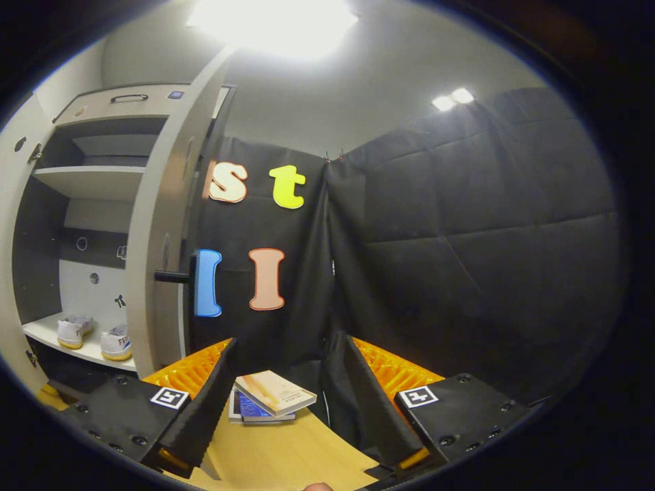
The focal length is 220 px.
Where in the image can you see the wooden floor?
(277,457)

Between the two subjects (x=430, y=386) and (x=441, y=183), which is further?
(x=441, y=183)

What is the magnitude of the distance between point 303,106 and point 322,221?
0.90 m

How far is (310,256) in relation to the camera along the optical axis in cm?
104.9

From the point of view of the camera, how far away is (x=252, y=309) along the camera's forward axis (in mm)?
860

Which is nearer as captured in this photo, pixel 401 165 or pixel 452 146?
pixel 452 146

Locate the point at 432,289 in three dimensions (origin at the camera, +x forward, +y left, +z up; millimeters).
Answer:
(576, -312, -141)

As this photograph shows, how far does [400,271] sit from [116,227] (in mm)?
908

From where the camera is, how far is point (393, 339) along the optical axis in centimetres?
66.7

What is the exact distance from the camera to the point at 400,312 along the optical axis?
0.66 meters

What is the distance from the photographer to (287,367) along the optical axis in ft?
2.96

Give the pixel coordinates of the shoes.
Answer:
(117, 341)

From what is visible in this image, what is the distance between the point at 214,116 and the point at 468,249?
2.372ft

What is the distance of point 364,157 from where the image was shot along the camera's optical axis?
923 millimetres

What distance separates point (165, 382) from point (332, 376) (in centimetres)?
103.6

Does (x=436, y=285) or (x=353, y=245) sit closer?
(x=436, y=285)

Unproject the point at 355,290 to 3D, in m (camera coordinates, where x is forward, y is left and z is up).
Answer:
(0.866, -0.119, -0.204)

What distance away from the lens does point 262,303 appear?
89.1cm

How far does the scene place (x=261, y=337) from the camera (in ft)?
2.83
